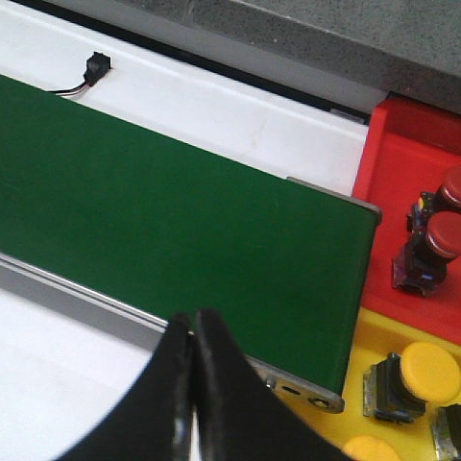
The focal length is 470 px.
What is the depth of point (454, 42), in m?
0.46
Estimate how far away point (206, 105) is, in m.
0.51
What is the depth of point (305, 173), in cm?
47.5
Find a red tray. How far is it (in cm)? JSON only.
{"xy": [417, 139], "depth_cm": 50.5}
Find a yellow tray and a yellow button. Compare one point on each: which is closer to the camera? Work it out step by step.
Yellow tray: at (380, 335), depth ≈ 36.8 cm
Yellow button: at (431, 376), depth ≈ 29.5 cm
Compare the depths: 29.5 < 36.8
Closer to the camera: yellow button
